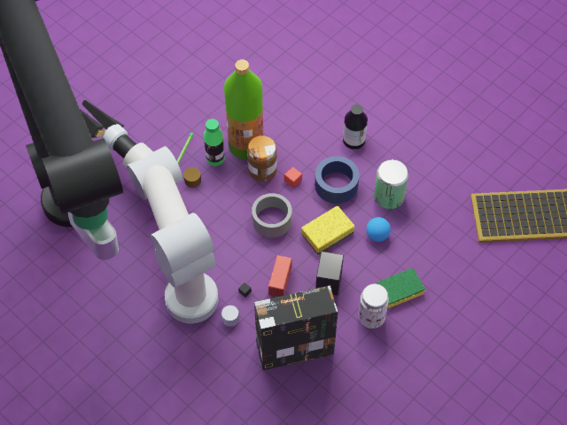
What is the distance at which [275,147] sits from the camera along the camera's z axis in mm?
2583

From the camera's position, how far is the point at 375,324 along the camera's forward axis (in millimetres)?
2406

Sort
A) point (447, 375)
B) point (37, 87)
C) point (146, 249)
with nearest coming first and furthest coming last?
point (37, 87) → point (447, 375) → point (146, 249)

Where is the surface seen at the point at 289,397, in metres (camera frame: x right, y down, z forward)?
(0.012, 0.399, 2.344)

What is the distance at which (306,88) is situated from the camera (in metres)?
2.78

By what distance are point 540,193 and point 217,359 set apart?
0.87 meters

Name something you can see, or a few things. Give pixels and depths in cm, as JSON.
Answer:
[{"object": "ball", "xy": [378, 229], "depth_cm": 250.1}]

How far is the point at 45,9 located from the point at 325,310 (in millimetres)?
1255

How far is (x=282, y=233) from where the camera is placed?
2.55 m

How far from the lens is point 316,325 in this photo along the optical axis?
7.363 ft

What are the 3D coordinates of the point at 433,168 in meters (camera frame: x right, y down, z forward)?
(0.366, -0.107, 2.651)

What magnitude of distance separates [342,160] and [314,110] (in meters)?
0.20

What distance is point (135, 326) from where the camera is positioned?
7.979 ft

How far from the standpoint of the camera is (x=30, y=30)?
74.76 inches

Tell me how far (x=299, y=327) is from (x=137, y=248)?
50.5 centimetres

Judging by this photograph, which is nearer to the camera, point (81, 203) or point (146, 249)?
point (81, 203)

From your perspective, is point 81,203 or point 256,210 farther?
point 256,210

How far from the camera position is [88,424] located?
2312 mm
